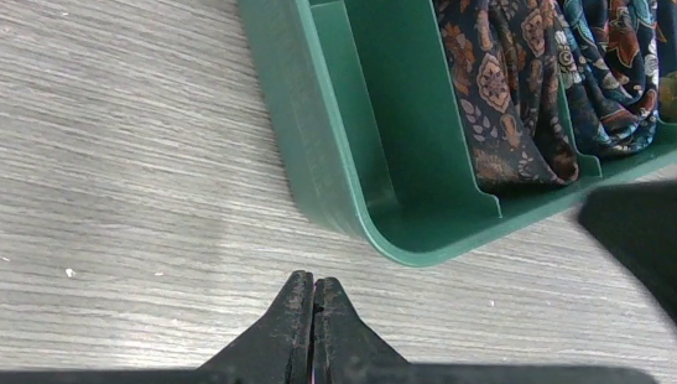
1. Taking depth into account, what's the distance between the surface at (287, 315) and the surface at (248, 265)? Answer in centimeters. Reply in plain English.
Straight-line distance, the surface at (287, 315) to the surface at (248, 265): 15 cm.
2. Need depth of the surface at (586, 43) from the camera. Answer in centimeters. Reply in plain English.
In this image, the depth of the surface at (586, 43) is roughly 24 cm.
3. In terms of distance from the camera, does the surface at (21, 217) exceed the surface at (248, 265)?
No.
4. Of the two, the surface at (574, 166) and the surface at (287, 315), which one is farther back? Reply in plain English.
Of the pair the surface at (574, 166) and the surface at (287, 315), the one farther out is the surface at (574, 166).
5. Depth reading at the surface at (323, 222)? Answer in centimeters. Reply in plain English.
The surface at (323, 222) sits 23 cm from the camera.
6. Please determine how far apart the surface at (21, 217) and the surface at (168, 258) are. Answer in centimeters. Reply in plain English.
The 3D distance between the surface at (21, 217) and the surface at (168, 258) comes to 6 cm.
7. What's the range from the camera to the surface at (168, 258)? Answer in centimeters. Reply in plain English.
From the viewpoint of this photo, the surface at (168, 258) is 23 cm away.
